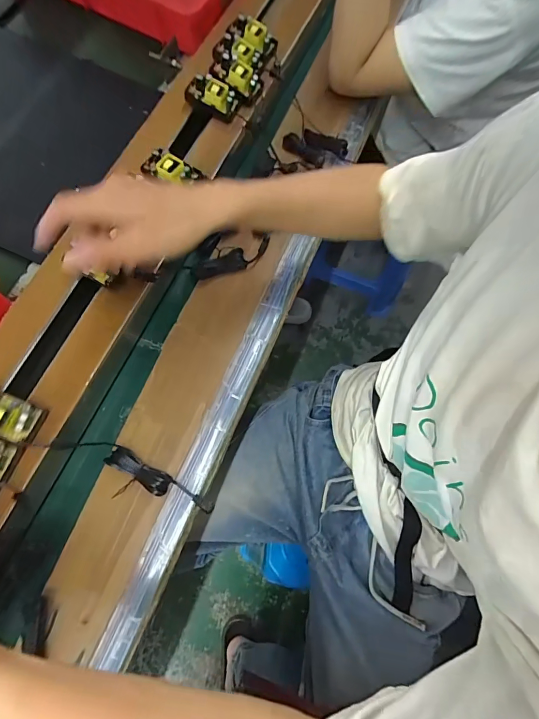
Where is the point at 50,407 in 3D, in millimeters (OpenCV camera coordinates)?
(-232, 51, 402)

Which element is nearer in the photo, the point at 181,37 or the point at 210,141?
the point at 210,141

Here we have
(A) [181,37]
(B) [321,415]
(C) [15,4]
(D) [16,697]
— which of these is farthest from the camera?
(C) [15,4]

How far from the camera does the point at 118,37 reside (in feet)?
2.120

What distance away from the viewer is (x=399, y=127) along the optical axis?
701 millimetres

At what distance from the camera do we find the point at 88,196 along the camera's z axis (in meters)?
0.321

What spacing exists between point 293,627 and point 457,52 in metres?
1.241

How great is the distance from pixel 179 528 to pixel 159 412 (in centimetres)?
13.6

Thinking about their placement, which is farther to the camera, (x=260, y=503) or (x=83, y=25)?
(x=83, y=25)

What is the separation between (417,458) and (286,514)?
310 mm

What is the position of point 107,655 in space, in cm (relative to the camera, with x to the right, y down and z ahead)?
(-15.8, 28.9, 36.9)

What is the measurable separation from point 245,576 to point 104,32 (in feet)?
4.118

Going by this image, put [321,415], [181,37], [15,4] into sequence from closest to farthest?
[321,415] < [181,37] < [15,4]

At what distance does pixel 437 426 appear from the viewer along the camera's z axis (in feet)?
1.009

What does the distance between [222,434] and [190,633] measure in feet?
2.838

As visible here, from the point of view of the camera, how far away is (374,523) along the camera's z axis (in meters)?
0.493

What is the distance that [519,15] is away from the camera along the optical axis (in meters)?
0.445

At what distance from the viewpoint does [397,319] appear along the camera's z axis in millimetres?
1280

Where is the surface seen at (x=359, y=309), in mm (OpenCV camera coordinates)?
(297, -164, 1253)

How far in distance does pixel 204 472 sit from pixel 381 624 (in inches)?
13.23

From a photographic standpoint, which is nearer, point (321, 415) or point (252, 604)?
point (321, 415)

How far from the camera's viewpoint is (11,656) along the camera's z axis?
0.254 meters

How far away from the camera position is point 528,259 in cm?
22.9
